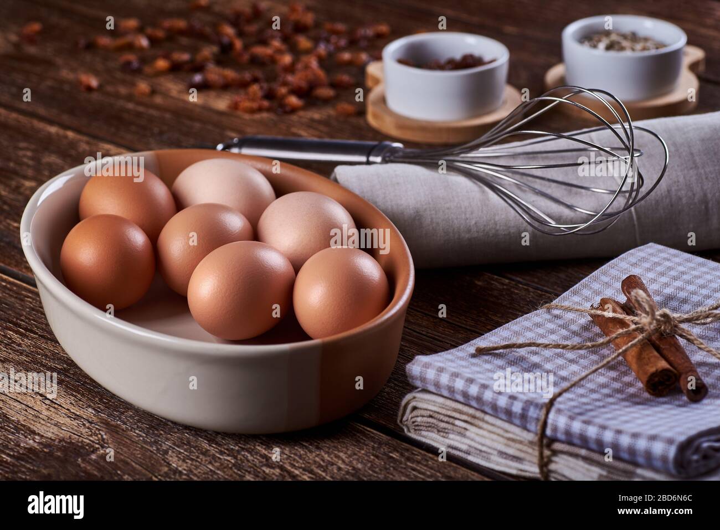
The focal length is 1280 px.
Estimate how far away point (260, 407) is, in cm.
58.6
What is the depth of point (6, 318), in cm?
68.7
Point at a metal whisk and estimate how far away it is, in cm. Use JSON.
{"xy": [515, 154], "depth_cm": 75.7}
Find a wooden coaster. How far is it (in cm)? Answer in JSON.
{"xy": [643, 106], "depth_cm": 88.5}
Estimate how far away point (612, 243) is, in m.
0.735
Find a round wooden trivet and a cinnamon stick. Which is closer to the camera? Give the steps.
Round wooden trivet: at (425, 127), depth ≈ 87.9 cm
Cinnamon stick: at (669, 346), depth ≈ 60.6 cm
Compare the depths: 60.6 < 87.9
Closer: cinnamon stick
